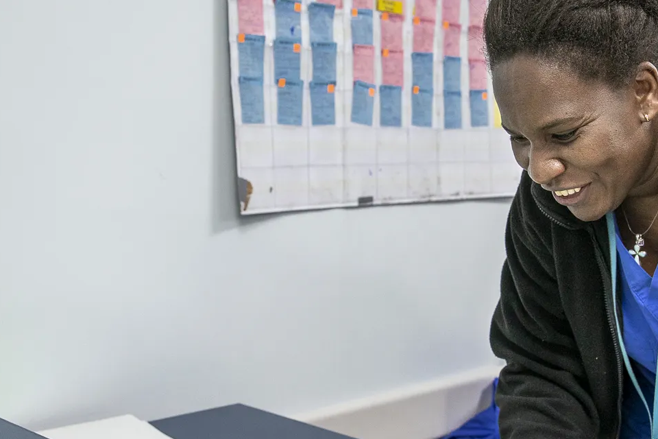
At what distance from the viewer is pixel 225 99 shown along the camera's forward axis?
199 cm

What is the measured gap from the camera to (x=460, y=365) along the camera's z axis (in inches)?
99.5

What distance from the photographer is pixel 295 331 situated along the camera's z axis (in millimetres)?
2139

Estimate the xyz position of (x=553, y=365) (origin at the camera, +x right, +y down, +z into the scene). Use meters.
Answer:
(0.34, 0.22, 1.38)

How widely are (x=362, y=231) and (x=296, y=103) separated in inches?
14.1

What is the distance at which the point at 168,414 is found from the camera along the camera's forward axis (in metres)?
1.94

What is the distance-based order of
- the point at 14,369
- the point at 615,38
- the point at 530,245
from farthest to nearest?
the point at 14,369, the point at 530,245, the point at 615,38

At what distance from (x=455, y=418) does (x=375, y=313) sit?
41 centimetres

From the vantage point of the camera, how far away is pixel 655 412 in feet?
4.28

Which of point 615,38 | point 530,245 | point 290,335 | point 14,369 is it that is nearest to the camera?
point 615,38

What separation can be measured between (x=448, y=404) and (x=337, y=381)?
0.37 m

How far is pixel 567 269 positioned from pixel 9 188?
97 centimetres

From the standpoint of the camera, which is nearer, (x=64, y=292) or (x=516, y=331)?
(x=516, y=331)

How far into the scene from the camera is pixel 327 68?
2.13 meters

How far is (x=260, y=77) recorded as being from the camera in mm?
2016

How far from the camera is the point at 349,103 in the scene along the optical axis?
2.18m

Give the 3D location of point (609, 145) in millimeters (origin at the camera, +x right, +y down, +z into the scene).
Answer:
(347, -91, 1149)

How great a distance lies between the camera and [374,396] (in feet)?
7.57

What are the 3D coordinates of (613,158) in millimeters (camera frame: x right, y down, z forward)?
(356, -77, 1159)

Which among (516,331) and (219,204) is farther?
(219,204)

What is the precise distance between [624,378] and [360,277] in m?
0.97

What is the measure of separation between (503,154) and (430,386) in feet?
2.18
